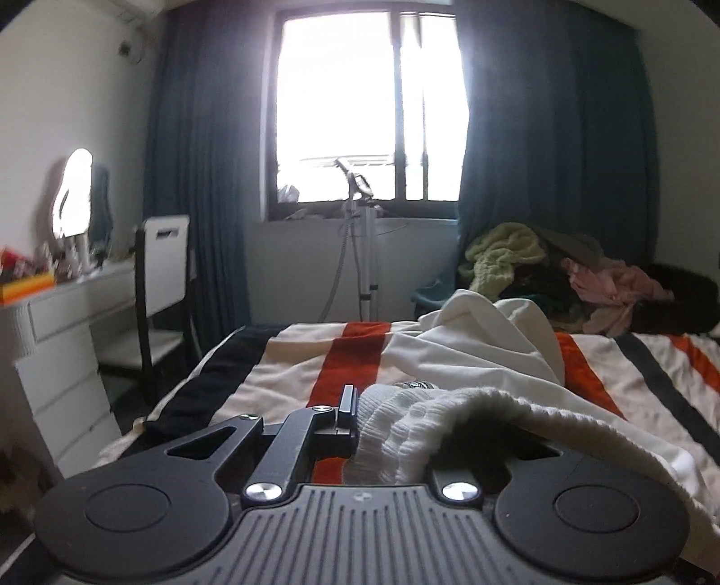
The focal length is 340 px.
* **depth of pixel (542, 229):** 1.47 m.
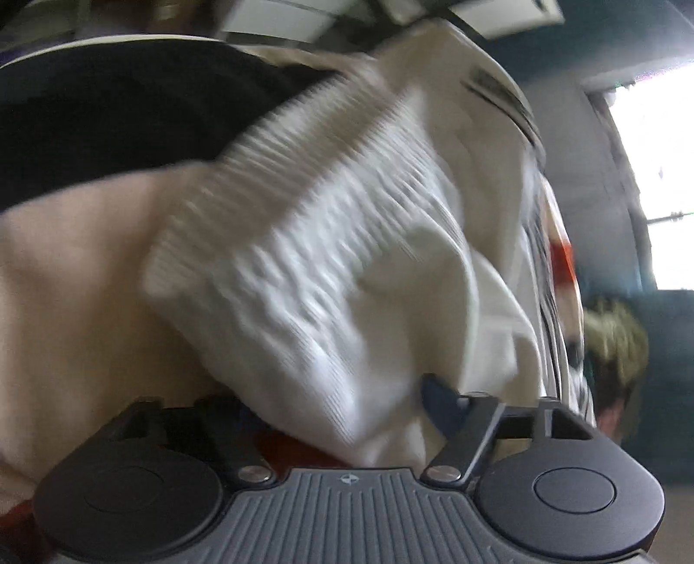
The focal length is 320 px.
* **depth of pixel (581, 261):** 1.33 m.
